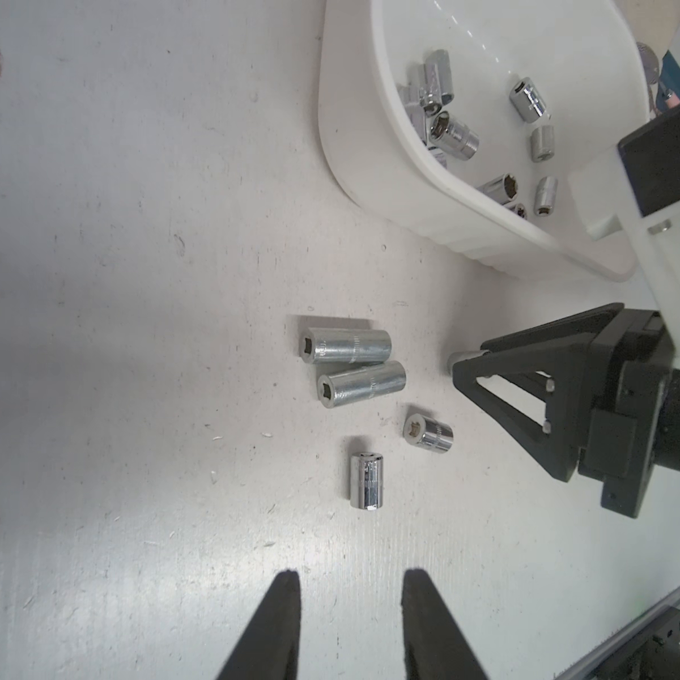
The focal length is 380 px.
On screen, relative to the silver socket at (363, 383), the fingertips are lower.
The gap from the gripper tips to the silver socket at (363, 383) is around 11 cm.
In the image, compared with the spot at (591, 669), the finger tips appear higher.
